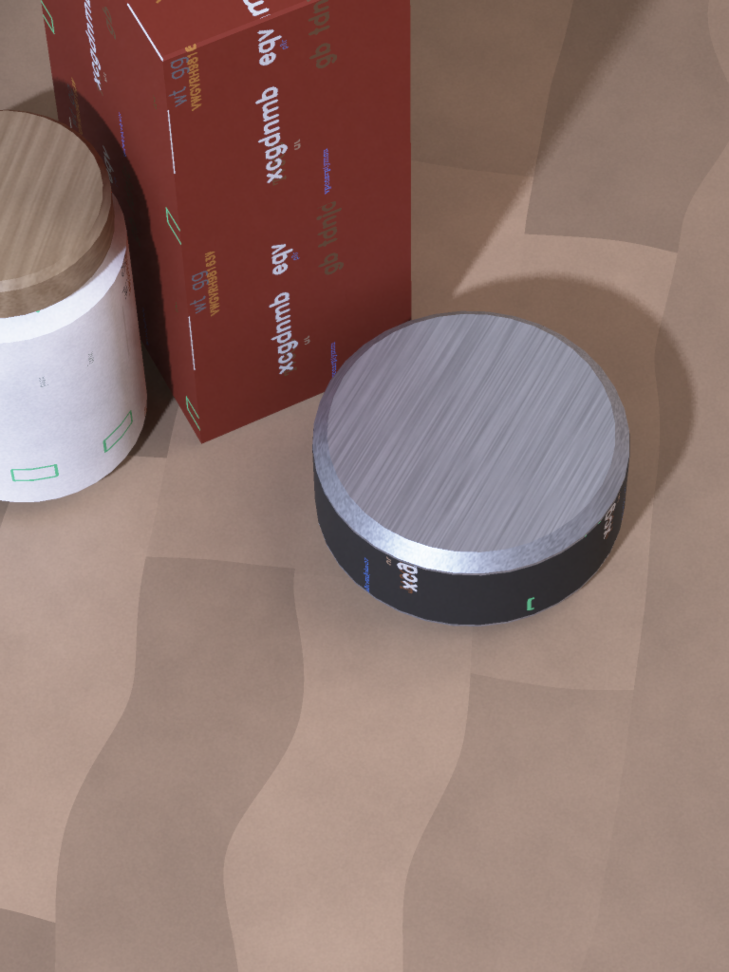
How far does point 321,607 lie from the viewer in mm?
866

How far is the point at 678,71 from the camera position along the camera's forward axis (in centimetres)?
96.8

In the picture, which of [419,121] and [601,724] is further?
[419,121]

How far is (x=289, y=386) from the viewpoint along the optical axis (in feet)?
2.931

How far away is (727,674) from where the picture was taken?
853 millimetres

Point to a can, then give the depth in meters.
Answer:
(470, 468), 0.848 meters

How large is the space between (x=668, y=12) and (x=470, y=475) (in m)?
0.206

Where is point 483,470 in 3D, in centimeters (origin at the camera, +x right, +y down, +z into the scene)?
(3.2, -0.4, 84.8)

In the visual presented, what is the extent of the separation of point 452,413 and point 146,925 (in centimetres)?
15.9

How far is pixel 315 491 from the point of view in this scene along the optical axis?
86.9 cm

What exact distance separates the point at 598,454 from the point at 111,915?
0.176m

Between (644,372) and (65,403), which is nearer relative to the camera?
(65,403)

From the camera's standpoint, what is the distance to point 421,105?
3.156 ft

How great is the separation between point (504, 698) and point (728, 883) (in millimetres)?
78

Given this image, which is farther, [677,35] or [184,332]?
[677,35]

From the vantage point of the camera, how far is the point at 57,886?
0.821m

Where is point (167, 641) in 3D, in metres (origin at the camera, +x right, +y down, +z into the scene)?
(-0.053, 0.042, 0.861)

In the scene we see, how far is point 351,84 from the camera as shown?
2.626 feet
